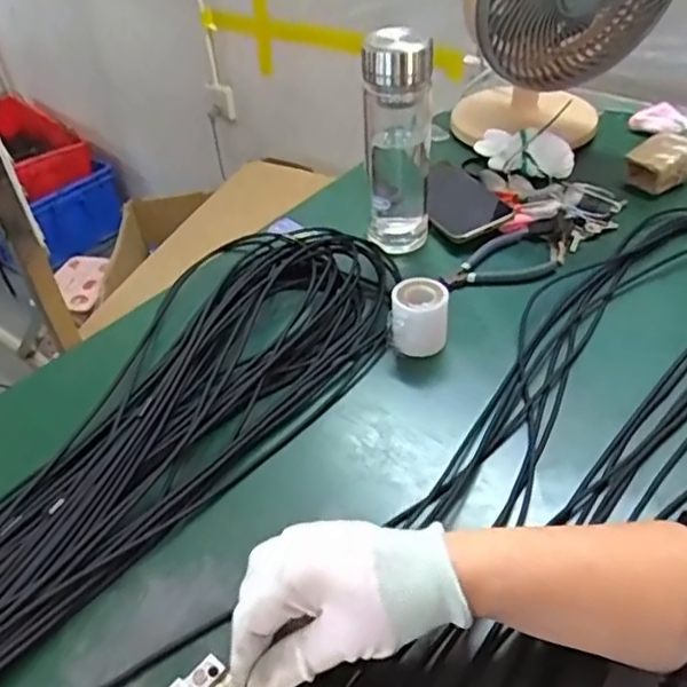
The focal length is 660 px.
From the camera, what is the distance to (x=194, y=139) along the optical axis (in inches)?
69.61

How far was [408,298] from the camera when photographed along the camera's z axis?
0.58 m

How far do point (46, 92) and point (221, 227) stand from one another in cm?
87.7

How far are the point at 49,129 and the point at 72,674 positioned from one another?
197.3 centimetres

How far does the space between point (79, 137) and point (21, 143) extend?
24.0cm

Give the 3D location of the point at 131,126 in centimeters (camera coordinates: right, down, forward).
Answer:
(-59.7, -60.9, 186.5)

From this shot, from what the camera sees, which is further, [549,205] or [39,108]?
[39,108]

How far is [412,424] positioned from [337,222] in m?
0.28

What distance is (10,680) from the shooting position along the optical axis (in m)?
0.39

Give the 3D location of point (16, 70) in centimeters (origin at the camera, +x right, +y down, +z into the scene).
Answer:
(-99.3, -83.0, 201.8)

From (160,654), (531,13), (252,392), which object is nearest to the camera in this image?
(160,654)

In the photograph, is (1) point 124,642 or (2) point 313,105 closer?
(1) point 124,642

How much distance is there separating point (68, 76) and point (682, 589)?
2.01m

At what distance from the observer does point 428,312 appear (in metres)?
0.54

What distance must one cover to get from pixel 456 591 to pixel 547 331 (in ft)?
1.05

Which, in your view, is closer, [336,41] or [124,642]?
[124,642]

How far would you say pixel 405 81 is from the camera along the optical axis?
586 mm

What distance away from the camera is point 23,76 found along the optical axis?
201.8 cm

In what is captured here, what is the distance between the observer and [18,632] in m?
0.40

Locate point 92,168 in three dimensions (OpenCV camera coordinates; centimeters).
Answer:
(-75.7, -52.6, 199.9)

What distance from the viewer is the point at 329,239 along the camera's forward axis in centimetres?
66.7

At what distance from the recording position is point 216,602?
0.42m

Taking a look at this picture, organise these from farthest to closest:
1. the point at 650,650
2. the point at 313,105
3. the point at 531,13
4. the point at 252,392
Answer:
the point at 313,105 → the point at 531,13 → the point at 252,392 → the point at 650,650
